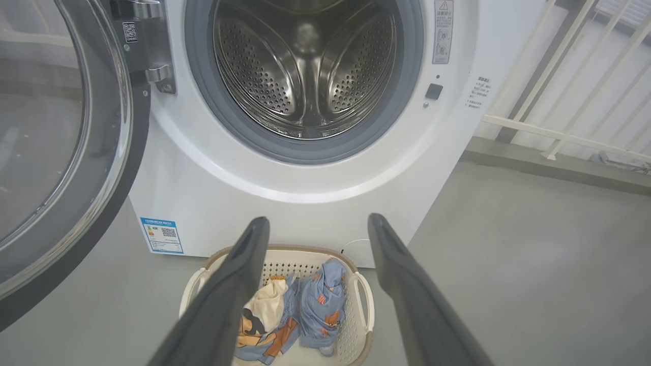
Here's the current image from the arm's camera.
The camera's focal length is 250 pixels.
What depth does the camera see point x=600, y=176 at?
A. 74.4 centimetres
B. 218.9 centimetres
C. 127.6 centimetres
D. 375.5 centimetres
C
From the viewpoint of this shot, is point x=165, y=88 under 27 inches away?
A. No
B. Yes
B
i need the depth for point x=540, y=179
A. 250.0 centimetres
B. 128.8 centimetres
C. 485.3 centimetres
B
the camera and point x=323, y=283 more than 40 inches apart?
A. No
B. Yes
A
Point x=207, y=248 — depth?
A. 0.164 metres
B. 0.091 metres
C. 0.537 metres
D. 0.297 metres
C
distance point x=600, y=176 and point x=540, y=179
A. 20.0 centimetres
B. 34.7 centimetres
B
